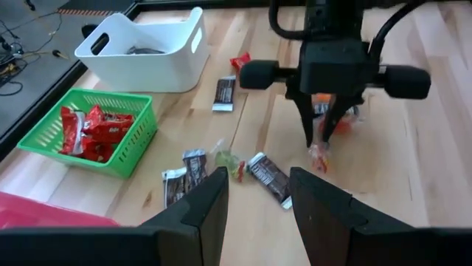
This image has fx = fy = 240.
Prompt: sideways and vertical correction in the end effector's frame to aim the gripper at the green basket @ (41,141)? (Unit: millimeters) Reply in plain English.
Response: In the gripper's frame, pointing the fingers straight at the green basket @ (41,141) calls for a shift of 284 millimetres left and 65 millimetres down.

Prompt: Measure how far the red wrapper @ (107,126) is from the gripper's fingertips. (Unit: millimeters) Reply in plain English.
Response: Measured at the fingertips, my distance to the red wrapper @ (107,126) is 270 millimetres.

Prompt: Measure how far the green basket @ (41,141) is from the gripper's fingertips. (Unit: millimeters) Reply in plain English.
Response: Measured at the fingertips, my distance to the green basket is 359 millimetres.

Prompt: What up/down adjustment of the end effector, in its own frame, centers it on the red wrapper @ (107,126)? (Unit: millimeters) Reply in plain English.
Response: For the arm to point straight at the red wrapper @ (107,126), its up/down shift in the end effector's frame is 40 millimetres down.

